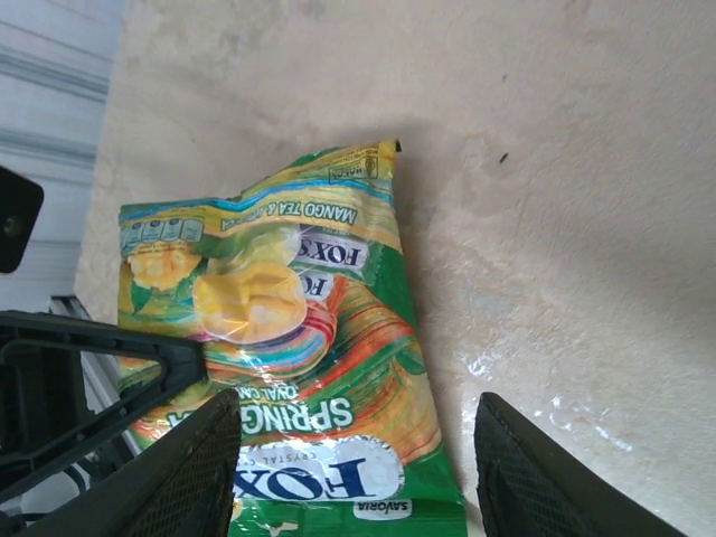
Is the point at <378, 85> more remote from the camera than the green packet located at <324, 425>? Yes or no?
yes
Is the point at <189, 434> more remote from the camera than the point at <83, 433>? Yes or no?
no
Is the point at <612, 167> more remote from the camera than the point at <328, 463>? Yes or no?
no
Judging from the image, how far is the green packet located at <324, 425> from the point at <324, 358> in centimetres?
roughly 2.5cm
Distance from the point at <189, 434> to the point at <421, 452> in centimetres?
roughly 10.6cm
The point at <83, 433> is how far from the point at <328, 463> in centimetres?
roughly 9.0cm
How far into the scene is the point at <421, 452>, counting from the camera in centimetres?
roughly 16.0cm
